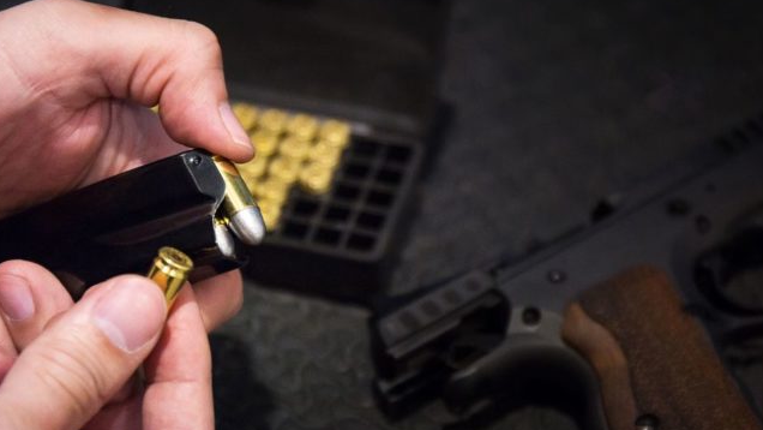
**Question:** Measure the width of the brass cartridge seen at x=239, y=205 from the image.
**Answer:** 1.1 centimeters

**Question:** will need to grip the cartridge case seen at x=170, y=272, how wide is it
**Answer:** 1.1 centimeters

